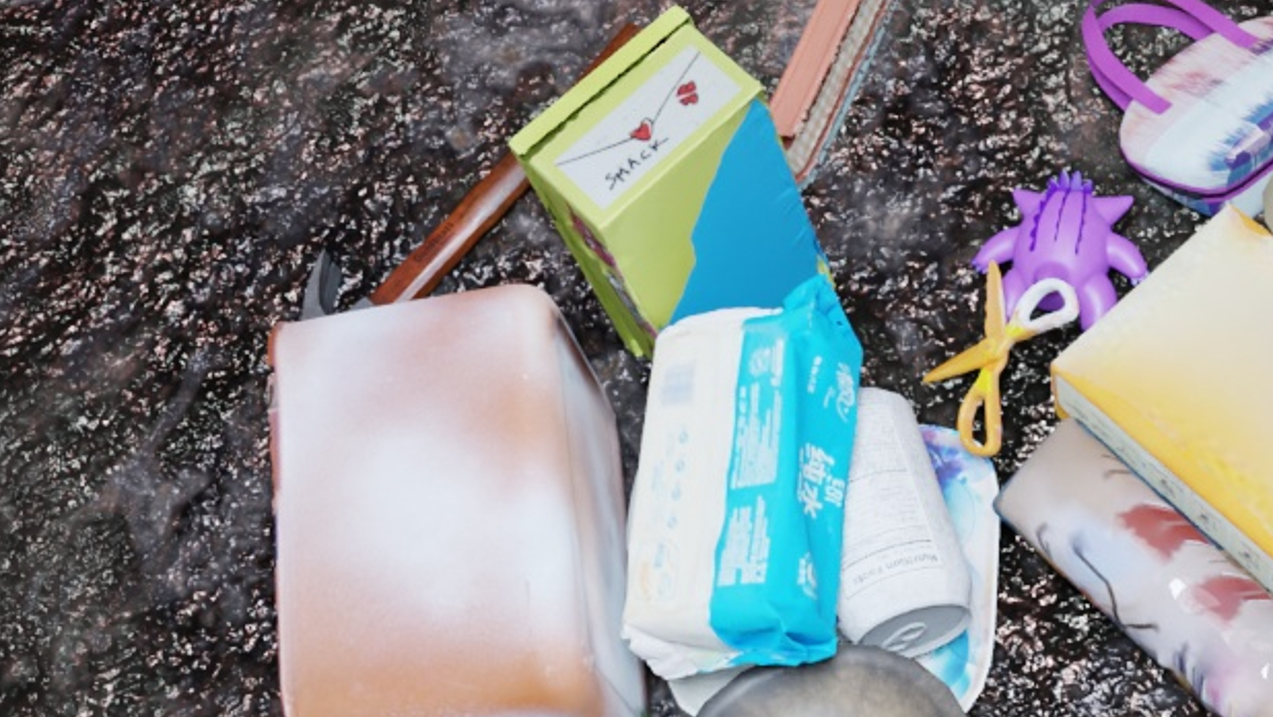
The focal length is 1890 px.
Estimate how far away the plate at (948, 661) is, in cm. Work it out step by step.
Edges: (954, 430), (681, 710)
Real span across the view ~ 22.2 cm
Span in the image = sqrt((954 - 681)**2 + (710 - 430)**2) = 391 px
Depth = focal length * real span / span in the image = 1890 * 22.2 / 391 = 107.3 cm
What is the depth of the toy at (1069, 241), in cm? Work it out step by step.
Edges: (1082, 176), (1003, 308)
Real span across the view ~ 9.0 cm
Span in the image = sqrt((1082 - 1003)**2 + (308 - 176)**2) = 154 px
Depth = focal length * real span / span in the image = 1890 * 9.0 / 154 = 110.5 cm
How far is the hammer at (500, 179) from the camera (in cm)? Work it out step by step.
Edges: (311, 276), (640, 29)
Real span across the view ~ 26.3 cm
Span in the image = sqrt((640 - 311)**2 + (276 - 29)**2) = 411 px
Depth = focal length * real span / span in the image = 1890 * 26.3 / 411 = 120.9 cm
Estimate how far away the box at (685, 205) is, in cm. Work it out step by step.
Edges: (624, 43), (779, 306)
Real span across the view ~ 17.1 cm
Span in the image = sqrt((779 - 624)**2 + (306 - 43)**2) = 305 px
Depth = focal length * real span / span in the image = 1890 * 17.1 / 305 = 106.0 cm
